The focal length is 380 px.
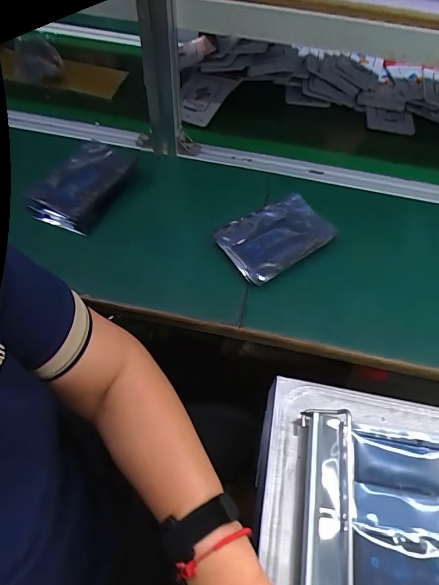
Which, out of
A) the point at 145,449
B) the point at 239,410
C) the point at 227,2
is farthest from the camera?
the point at 239,410

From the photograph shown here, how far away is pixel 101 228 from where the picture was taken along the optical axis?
54.0cm

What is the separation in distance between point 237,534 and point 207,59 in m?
0.718

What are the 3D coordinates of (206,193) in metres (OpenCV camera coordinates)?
(-0.021, -0.156, 0.604)

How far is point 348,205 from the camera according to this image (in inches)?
23.60

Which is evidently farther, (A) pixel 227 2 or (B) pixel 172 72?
(B) pixel 172 72

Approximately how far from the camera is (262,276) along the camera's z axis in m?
0.489

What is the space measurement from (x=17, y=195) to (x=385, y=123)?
0.647m

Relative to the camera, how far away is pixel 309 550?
14.07 inches

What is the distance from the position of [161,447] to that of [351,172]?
1.675 ft

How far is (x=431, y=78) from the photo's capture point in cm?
72.6

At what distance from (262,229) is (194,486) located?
1.133ft

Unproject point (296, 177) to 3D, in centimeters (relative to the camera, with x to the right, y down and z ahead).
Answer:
(12.3, -18.5, 61.8)

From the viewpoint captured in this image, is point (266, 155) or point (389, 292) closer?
point (389, 292)

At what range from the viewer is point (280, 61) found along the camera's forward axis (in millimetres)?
715

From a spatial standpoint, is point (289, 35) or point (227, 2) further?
point (289, 35)

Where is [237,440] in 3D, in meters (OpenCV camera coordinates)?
(0.028, 0.235, 0.609)

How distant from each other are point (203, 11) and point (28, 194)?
33.9 cm

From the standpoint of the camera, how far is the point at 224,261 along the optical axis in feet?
1.709

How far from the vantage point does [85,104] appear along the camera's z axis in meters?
0.698

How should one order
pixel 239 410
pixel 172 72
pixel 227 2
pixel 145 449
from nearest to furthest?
1. pixel 145 449
2. pixel 227 2
3. pixel 172 72
4. pixel 239 410

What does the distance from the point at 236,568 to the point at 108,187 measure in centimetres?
48.3

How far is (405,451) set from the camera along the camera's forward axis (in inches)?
15.46
